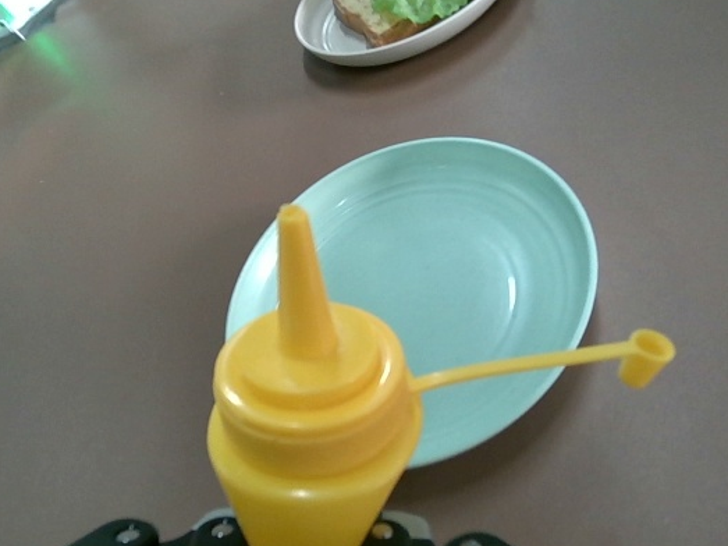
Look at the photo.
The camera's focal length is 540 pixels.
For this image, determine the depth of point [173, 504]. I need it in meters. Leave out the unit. 0.282
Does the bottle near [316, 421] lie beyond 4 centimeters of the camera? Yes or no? Yes.
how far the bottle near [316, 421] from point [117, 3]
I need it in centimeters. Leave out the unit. 88.4
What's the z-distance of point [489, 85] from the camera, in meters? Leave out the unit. 0.375
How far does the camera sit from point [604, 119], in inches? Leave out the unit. 12.5
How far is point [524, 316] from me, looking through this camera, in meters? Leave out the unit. 0.256
